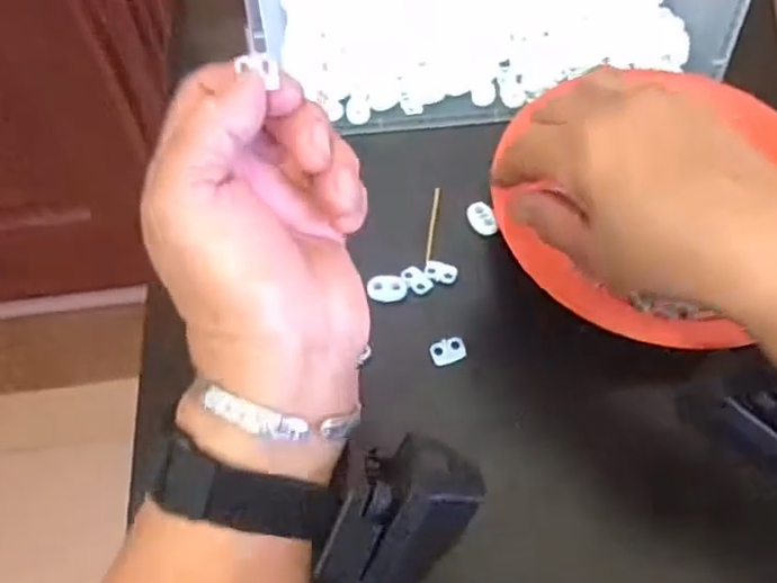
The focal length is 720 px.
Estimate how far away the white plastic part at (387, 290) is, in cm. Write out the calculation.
Edge pixels: (366, 288), (408, 288)
Physical size ~ 2.4 cm
Size in pixels = 408 - 366 = 42 px
Depth = focal length * physical size / size in pixels = 720 * 2.4 / 42 = 41.1 cm
